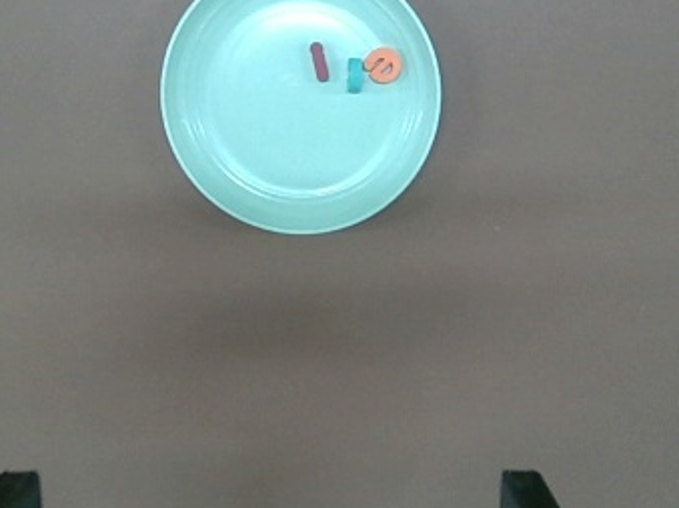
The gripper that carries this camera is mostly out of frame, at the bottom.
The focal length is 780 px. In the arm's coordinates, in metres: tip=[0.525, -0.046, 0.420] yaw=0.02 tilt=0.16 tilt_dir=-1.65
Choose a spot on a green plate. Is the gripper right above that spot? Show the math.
Green plate: pixel (297, 155)
Going straight down, the gripper lands at: (316, 139)
Offset right in the image ≈ -0.014 m
Offset up in the image ≈ -0.012 m
Image right, in the arm's axes = (cos(yaw), sin(yaw)) = (cos(0.02), sin(0.02)) = (1.000, 0.020)
Image up, in the arm's axes = (-sin(yaw), cos(yaw)) = (-0.020, 1.000)
Move = offset right * image right + offset up * image up = -0.014 * (1.000, 0.020) + (-0.012) * (-0.020, 1.000) = (-0.014, -0.012) m
Target = tip + move = (0.525, -0.046) + (-0.014, -0.012) = (0.511, -0.058) m
Length of the move = sqrt((-0.014)^2 + (-0.012)^2) = 0.018 m
Lined up (within 0.02 m)? 0.018 < 0.02, so yes
